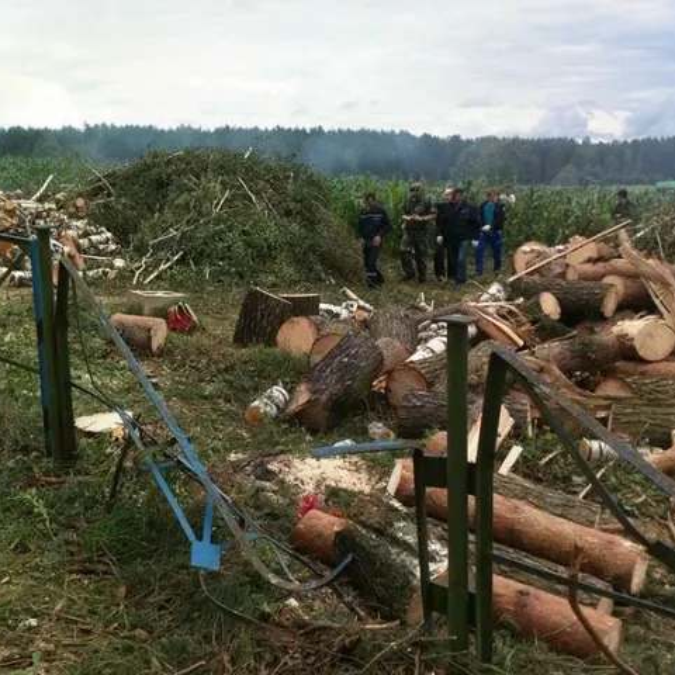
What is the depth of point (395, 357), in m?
7.475
